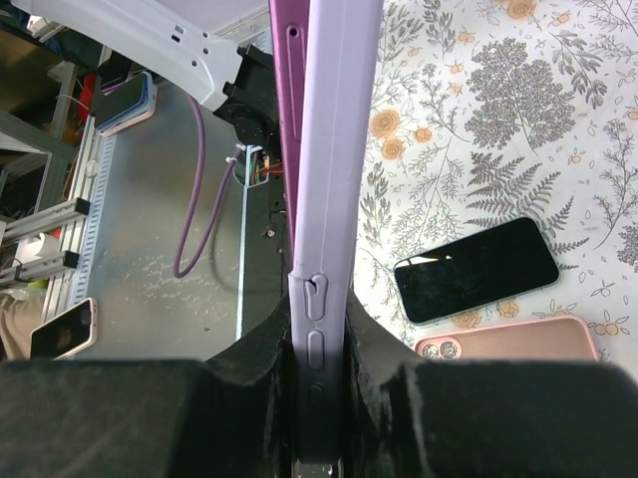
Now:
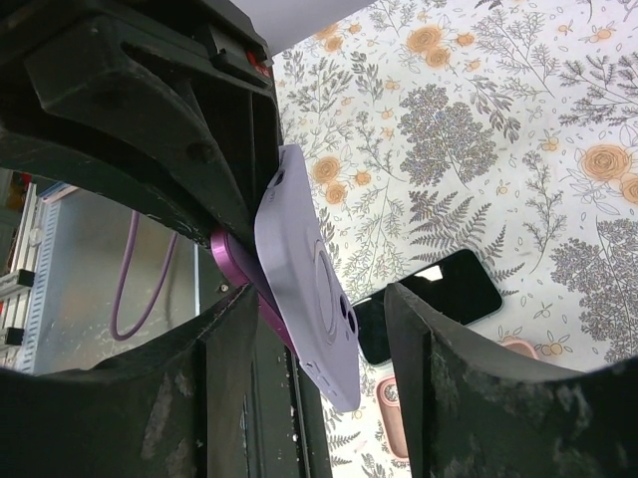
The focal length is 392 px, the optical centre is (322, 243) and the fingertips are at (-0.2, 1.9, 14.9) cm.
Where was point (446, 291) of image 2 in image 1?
[499, 258]
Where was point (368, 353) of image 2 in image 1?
[410, 311]
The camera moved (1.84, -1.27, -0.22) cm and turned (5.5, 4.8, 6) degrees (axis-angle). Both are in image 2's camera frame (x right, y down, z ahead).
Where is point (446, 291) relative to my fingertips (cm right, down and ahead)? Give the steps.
In image 1: (499, 258)
Lens distortion: small, but the shift is too small to rely on once the turn is undone
Depth ≈ 38.7 cm
Right of the camera = (x - centre x) × depth / focal length = (446 - 322) × 38.7 / 392 = 12.2 cm
Down from the camera = (y - centre y) × depth / focal length = (291 - 243) × 38.7 / 392 = 4.7 cm
From the fingertips = (right, down, depth) - fingertips = (12.2, 4.7, 38.7) - (-0.2, 1.9, 14.9) = (12.4, 2.8, 23.8) cm
Between the fingers? no
